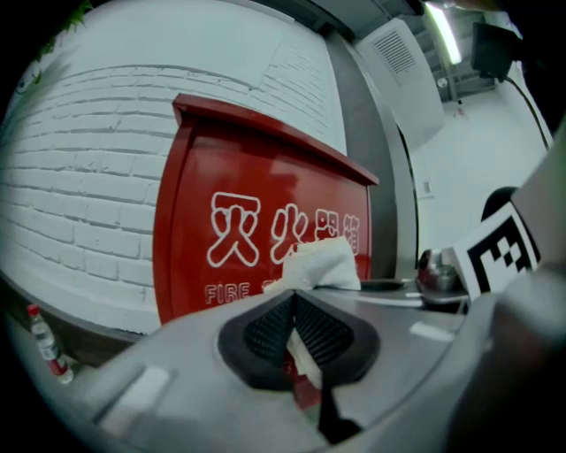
Q1. Give me the range from the camera to the spot at pixel (283, 310). [inches]
A1. Approximately 3.5 inches.

Q2. Which is further off, the spot at pixel (226, 269) or the spot at pixel (359, 240)?
A2. The spot at pixel (359, 240).

Q3. camera to the spot at pixel (202, 142) distance pls
[inches]
A3. Approximately 4.3 inches.

Q4. Between the spot at pixel (202, 142) and the spot at pixel (410, 209), what's the distance (inches)?
A4. Approximately 20.8 inches.

Q5. Checking: how far is the spot at pixel (382, 193) from my camera right now (inches)?
A5. Approximately 16.1 inches.

Q6. How far would I have to move to get from the spot at pixel (179, 280) to the spot at pixel (283, 310) in a straight line (inches)?
A6. Approximately 3.5 inches.

Q7. How far away from the viewer does the spot at pixel (410, 209) sit (inches)?
A7. Approximately 13.0 inches.

Q8. Find the distance between the spot at pixel (359, 240) and the spot at pixel (382, 193). [inches]
A8. Approximately 12.3 inches.

